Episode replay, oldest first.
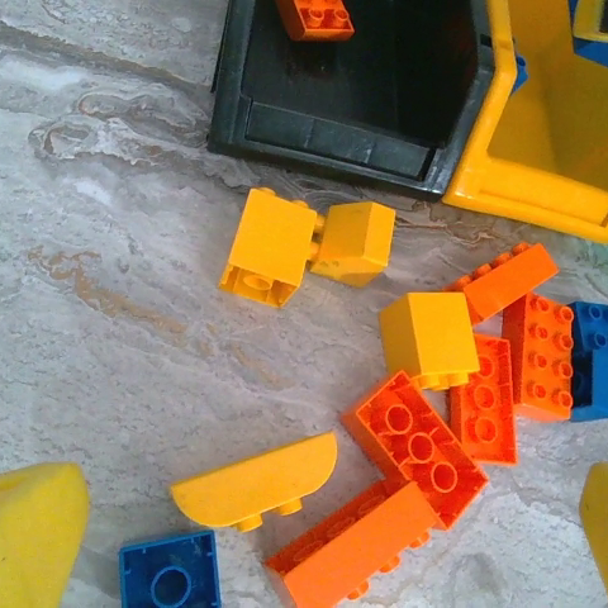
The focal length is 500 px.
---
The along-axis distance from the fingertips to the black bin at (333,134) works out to 17 cm.
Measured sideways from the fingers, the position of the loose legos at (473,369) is 6 cm to the right.
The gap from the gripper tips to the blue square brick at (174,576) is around 12 cm.
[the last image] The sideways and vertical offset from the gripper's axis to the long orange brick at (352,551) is 1 cm to the right and 9 cm down.
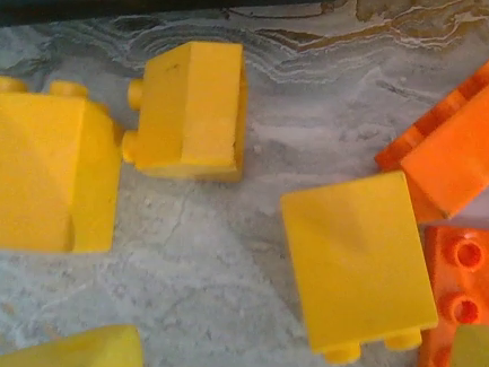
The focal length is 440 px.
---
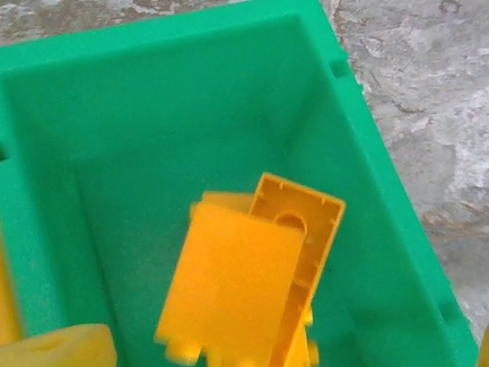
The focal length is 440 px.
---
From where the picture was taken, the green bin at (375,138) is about 15 cm away.
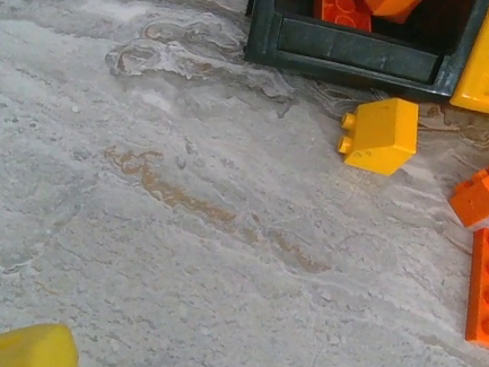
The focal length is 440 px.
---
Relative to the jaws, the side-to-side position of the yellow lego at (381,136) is 4 cm to the right.
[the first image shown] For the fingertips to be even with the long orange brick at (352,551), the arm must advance 6 cm.
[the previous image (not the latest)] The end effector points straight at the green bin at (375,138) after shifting 3 cm to the right and 2 cm up.
